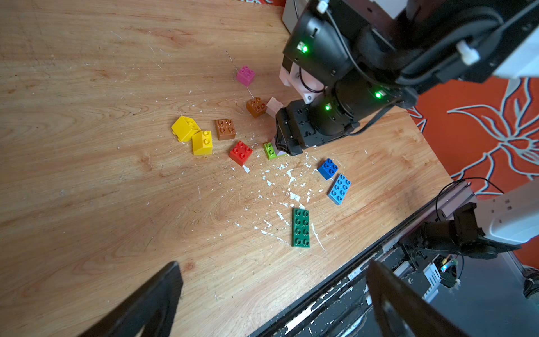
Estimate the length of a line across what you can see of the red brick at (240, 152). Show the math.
Real span ≈ 3.7 cm
Edge pixels: (234, 161), (246, 145)
Span in pixels = √((246 - 234)² + (161 - 145)²) = 20 px
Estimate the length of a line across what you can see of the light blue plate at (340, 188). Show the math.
Real span ≈ 6.3 cm
Edge pixels: (333, 202), (346, 178)
Span in pixels = √((346 - 333)² + (202 - 178)²) = 27 px
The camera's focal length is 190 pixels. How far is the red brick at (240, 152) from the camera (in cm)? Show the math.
Depth = focal length · real span / span in pixels = 190 · 3.7 / 20 = 35.1 cm
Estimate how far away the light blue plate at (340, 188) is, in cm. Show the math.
Depth = focal length · real span / span in pixels = 190 · 6.3 / 27 = 44.3 cm
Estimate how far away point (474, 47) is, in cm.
13.9
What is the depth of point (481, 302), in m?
0.444
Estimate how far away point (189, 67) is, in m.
0.408
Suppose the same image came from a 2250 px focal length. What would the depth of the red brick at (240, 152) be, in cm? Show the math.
Depth = focal length · real span / span in pixels = 2250 · 3.7 / 20 = 416.2 cm
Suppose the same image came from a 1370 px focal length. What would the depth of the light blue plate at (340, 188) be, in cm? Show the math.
Depth = focal length · real span / span in pixels = 1370 · 6.3 / 27 = 319.7 cm
